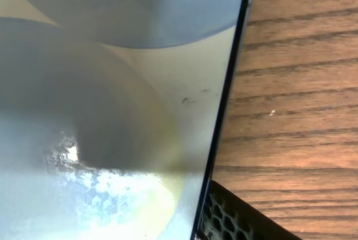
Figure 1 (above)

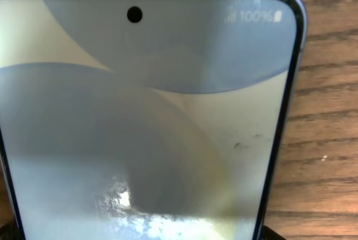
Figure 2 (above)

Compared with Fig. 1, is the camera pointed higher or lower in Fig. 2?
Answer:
higher
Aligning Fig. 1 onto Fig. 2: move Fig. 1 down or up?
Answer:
down
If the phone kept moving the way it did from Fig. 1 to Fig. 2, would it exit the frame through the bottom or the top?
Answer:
the bottom
